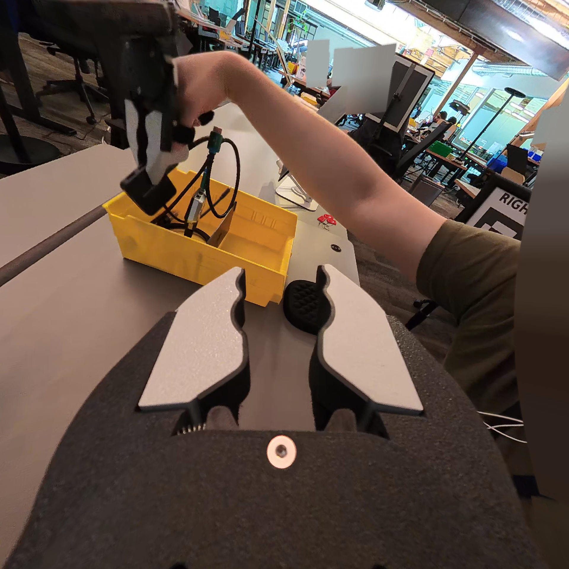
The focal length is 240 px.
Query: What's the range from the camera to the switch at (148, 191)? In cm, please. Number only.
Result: 34
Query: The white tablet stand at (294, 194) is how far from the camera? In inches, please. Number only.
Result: 36
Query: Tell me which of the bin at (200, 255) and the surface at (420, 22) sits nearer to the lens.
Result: bin at (200, 255)
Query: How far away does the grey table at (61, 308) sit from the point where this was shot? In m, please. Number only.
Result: 0.32
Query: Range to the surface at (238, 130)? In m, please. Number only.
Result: 1.22
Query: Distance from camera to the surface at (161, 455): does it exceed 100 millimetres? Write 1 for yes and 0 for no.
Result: 0
